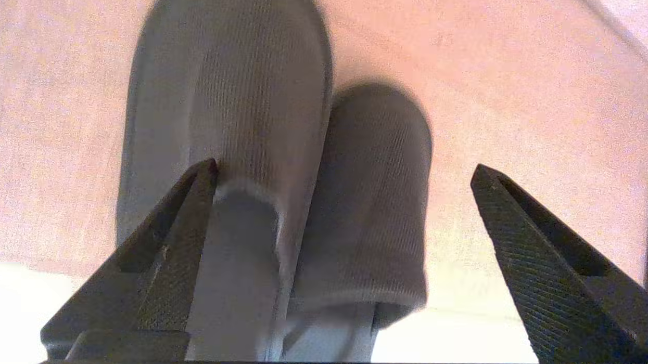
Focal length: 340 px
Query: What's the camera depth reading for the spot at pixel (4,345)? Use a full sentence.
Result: Along the camera's viewing axis, the spot at pixel (4,345) is 15.4 centimeters out.
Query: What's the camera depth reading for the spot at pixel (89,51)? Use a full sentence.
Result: Along the camera's viewing axis, the spot at pixel (89,51) is 16.4 centimeters out.
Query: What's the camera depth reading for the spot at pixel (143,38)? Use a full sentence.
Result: Along the camera's viewing axis, the spot at pixel (143,38) is 17.1 centimeters out.
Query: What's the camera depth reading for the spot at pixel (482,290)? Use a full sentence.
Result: Along the camera's viewing axis, the spot at pixel (482,290) is 31.6 centimeters out.
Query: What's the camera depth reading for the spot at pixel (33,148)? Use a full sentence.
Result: Along the camera's viewing axis, the spot at pixel (33,148) is 15.7 centimeters out.
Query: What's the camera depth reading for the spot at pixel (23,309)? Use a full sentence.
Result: Along the camera's viewing axis, the spot at pixel (23,309) is 15.8 centimeters out.
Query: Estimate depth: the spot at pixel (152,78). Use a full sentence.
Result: The range from the camera to the spot at pixel (152,78) is 16.9 centimeters.
